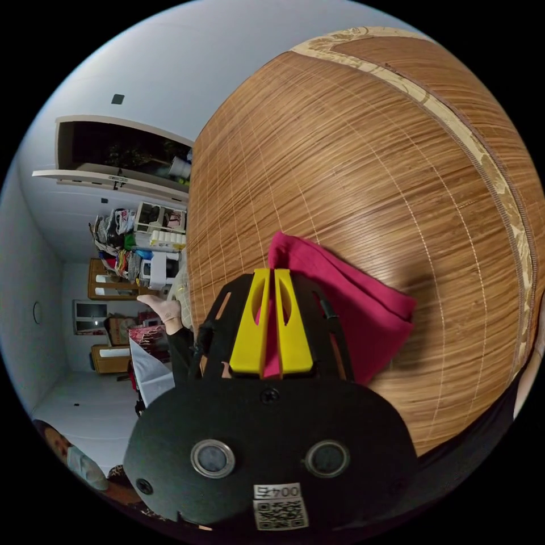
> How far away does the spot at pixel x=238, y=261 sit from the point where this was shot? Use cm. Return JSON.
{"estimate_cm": 41.9}
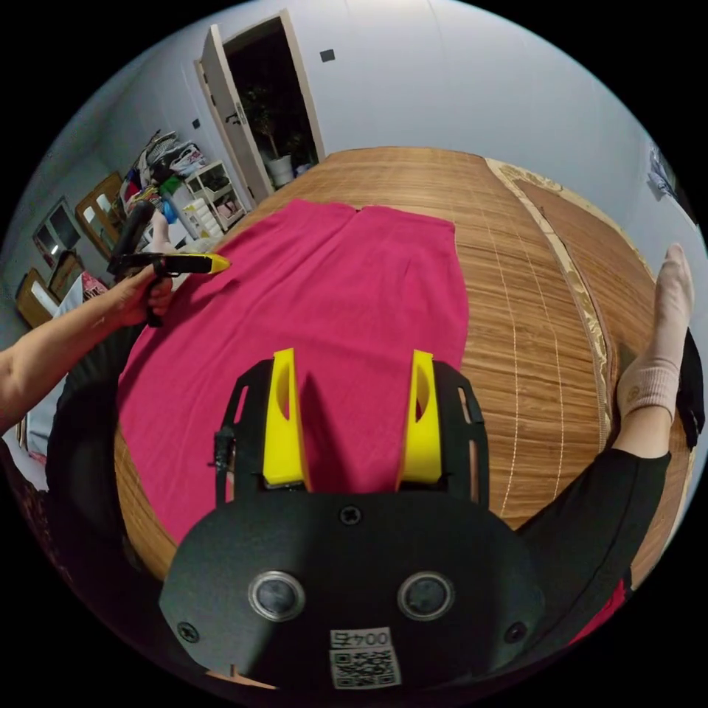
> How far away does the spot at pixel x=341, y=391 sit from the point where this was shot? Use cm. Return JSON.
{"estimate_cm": 24.3}
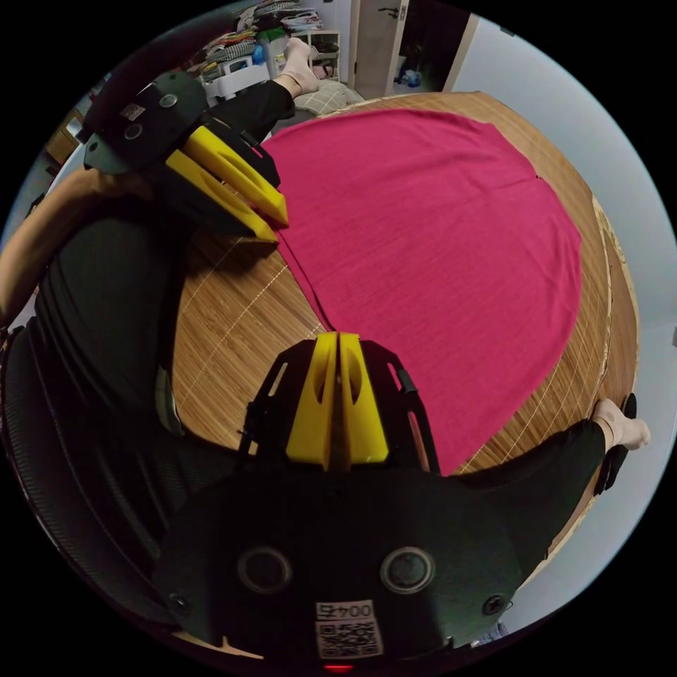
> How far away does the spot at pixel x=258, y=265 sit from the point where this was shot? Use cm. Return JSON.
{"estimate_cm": 24.7}
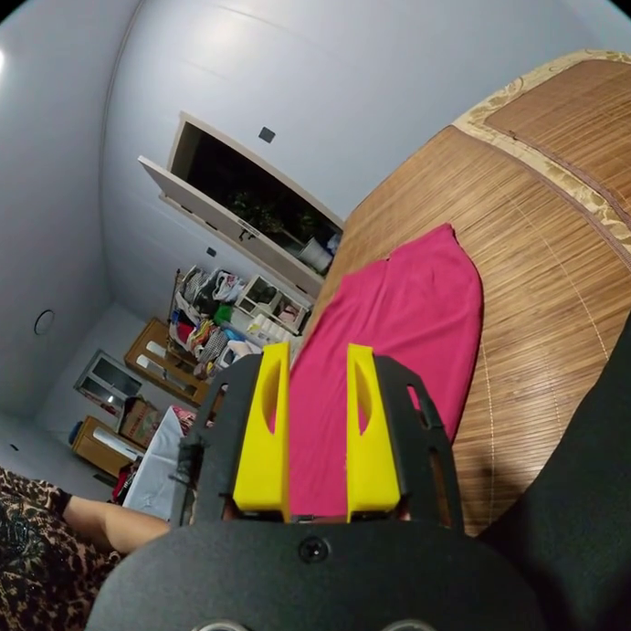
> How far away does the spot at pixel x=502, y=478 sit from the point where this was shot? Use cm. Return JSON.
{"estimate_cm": 20.7}
